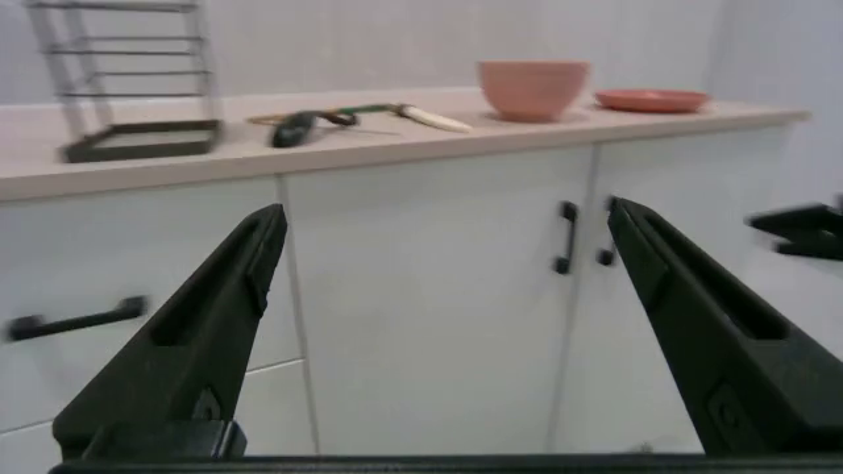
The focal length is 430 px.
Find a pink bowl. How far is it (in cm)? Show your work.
Pixel: (531, 87)
Endpoints: (484, 91), (580, 91)
Size in pixels = 580 - 484 = 96 px
Actual size: about 12.5 cm
Distance = focal length * actual size / size in pixels = 430 * 12.5 / 96 = 56.0 cm
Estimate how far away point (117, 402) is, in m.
0.07
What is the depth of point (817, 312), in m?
0.69
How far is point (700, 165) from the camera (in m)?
0.66
